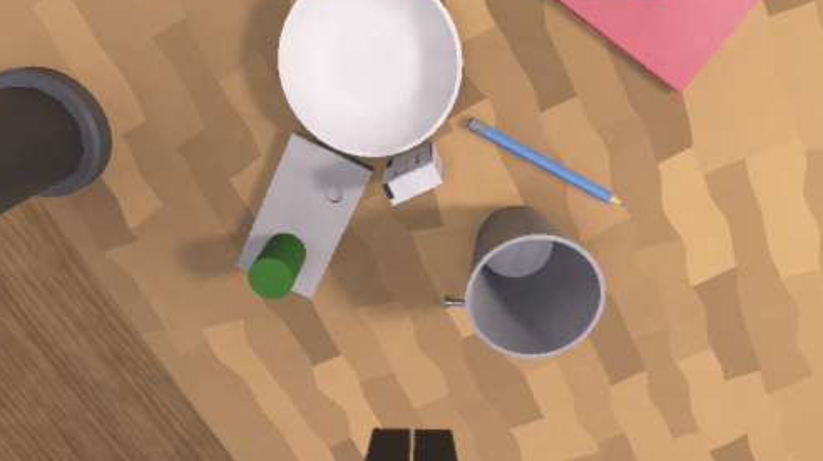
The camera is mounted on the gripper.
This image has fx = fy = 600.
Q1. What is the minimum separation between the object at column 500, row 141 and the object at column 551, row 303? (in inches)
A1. 1

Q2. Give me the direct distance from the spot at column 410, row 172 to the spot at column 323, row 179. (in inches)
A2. 3

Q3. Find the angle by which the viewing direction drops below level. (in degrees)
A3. 69

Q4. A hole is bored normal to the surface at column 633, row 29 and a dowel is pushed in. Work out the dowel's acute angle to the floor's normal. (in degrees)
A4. 0

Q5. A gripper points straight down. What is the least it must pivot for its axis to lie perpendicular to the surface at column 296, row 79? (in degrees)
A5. 53

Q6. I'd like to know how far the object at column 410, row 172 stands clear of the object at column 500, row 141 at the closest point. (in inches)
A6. 1

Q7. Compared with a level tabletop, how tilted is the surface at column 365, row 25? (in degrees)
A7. 0

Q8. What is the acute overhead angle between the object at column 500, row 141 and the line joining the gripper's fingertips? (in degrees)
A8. 27

